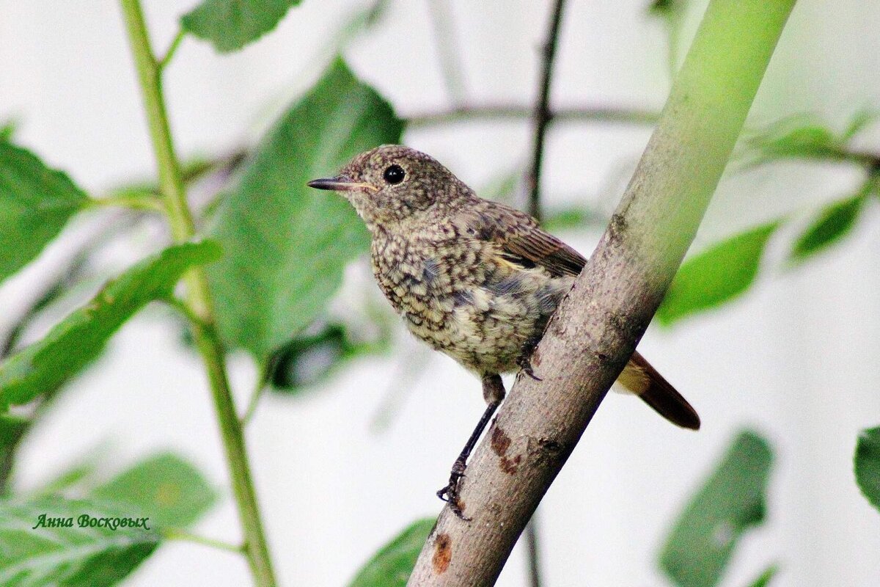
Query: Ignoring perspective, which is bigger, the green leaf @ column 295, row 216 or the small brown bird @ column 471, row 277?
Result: small brown bird
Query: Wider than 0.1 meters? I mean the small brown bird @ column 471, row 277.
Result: No.
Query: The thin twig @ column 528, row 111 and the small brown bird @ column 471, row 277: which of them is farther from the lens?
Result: thin twig
